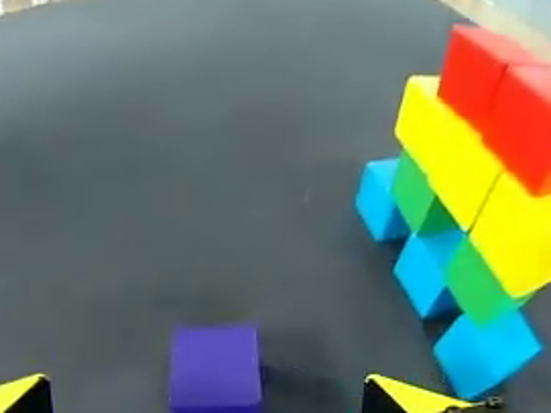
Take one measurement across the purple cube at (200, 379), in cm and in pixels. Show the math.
True size ≈ 3.1 cm
Edge pixels: (167, 379), (261, 379)
Apparent size = 261 - 167 = 94 px
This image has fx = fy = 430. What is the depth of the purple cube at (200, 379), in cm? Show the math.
Distance from the camera = focal length · true size / apparent size = 430 · 3.1 / 94 = 14.2 cm
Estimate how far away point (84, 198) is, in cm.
23.8
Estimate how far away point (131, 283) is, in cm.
19.8
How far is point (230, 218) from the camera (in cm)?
22.5
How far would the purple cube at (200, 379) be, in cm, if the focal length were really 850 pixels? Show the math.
Distance from the camera = focal length · true size / apparent size = 850 · 3.1 / 94 = 28.0 cm
